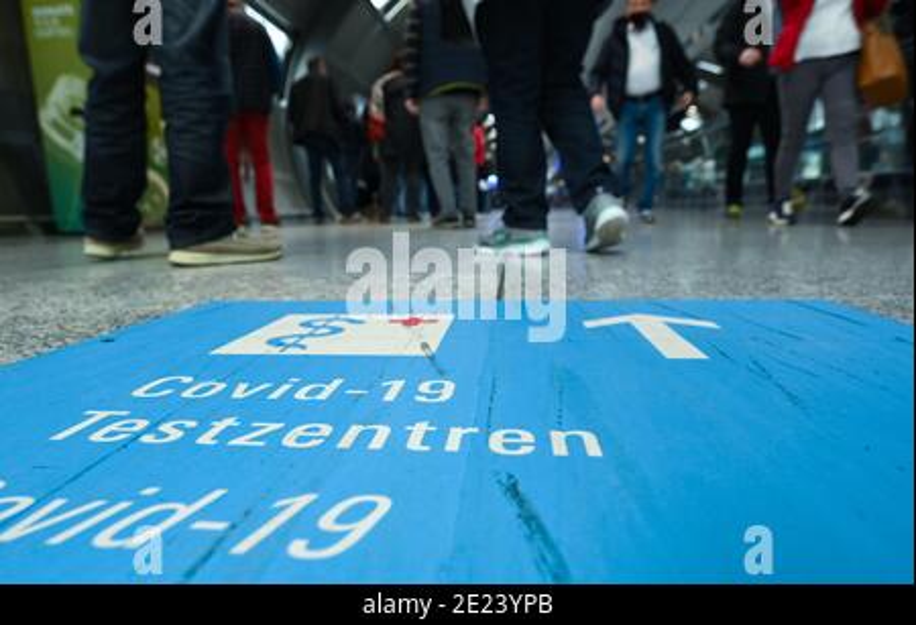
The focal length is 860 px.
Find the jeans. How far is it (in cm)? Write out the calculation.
Location: (835, 119)
Opposite edges: (786, 198), (827, 60)
Size in the image = sqrt((827 - 786)^2 + (198 - 60)^2) = 144 px
Physical size: about 80.2 cm
Distance = focal length * physical size / size in the image = 860 * 80.2 / 144 = 479.0 cm
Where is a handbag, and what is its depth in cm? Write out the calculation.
Location: (882, 68)
Opposite edges: (876, 21), (888, 104)
Size in the image = sqrt((888 - 876)^2 + (104 - 21)^2) = 84 px
Physical size: about 43.0 cm
Distance = focal length * physical size / size in the image = 860 * 43.0 / 84 = 440.2 cm
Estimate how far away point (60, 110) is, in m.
6.139
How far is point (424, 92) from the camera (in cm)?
584.3
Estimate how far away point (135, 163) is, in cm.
393.5
